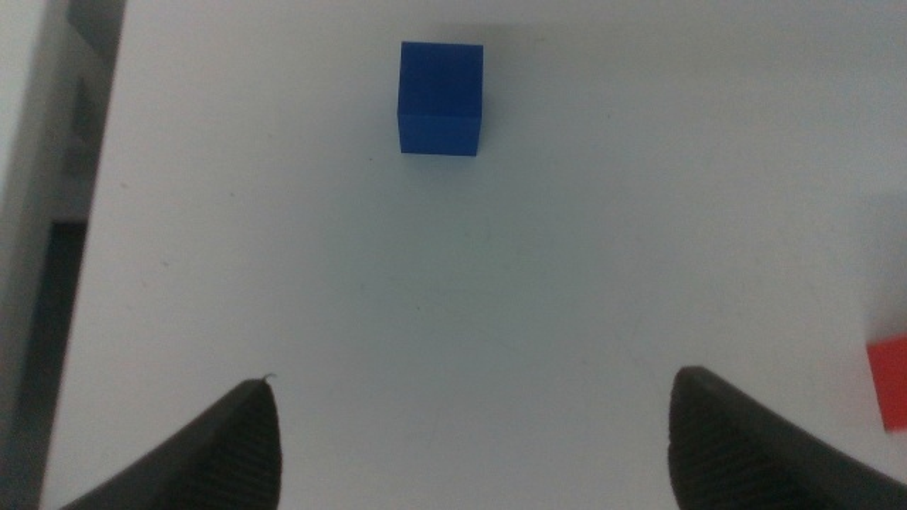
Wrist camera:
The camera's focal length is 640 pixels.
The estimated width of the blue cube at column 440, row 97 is 4.8 centimetres.
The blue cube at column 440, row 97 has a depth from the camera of 37.3 centimetres.
